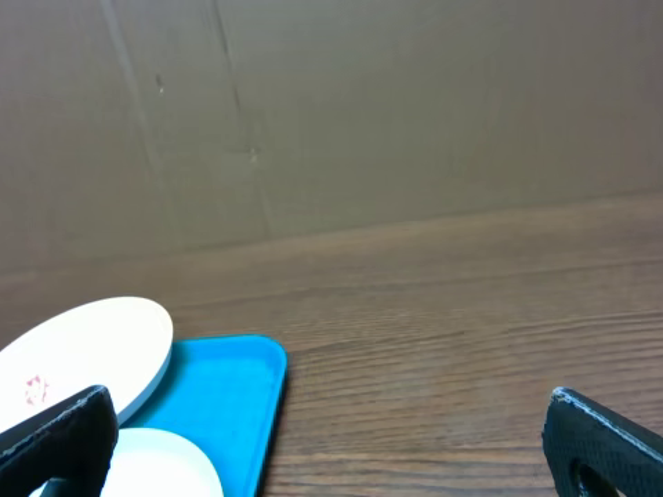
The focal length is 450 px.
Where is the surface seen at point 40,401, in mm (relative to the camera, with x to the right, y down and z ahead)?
(-253, 133, 385)

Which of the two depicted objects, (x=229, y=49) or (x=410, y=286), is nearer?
(x=410, y=286)

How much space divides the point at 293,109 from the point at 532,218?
332 mm

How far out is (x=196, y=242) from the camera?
667 mm

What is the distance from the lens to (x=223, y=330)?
0.460 metres

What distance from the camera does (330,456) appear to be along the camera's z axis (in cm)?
30.1

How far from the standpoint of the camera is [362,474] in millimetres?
285

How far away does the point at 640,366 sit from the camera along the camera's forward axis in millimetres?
324

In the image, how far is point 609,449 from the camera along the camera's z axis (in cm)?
7.4

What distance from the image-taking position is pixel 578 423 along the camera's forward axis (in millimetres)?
83

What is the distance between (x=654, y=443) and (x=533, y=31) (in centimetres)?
55.0

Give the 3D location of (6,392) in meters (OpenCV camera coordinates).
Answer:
(-0.290, 0.129, 0.394)

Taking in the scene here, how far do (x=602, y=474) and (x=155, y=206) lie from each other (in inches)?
25.78

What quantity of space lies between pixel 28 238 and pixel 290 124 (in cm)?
46.0

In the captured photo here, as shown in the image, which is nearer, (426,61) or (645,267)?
(645,267)

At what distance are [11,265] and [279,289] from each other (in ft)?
1.647

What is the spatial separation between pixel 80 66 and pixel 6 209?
267mm

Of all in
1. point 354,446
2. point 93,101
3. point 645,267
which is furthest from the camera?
point 93,101

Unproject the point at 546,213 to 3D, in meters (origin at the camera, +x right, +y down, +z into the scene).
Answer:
(0.272, -0.045, 0.568)

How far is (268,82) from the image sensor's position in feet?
1.838

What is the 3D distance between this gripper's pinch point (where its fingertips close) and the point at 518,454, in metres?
0.238

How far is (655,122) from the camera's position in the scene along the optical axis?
0.536 m

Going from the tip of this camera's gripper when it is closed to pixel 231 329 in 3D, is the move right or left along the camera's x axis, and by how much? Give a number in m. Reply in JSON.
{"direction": "left", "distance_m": 0.102}

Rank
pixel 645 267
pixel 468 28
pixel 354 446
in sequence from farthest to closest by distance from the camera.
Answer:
1. pixel 468 28
2. pixel 645 267
3. pixel 354 446

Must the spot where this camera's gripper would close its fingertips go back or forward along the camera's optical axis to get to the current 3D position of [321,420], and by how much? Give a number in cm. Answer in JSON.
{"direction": "forward", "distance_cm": 23.6}

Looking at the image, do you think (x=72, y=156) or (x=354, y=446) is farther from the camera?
(x=72, y=156)

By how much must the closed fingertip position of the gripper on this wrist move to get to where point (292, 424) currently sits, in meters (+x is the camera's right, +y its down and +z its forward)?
(-0.028, 0.096, 0.237)
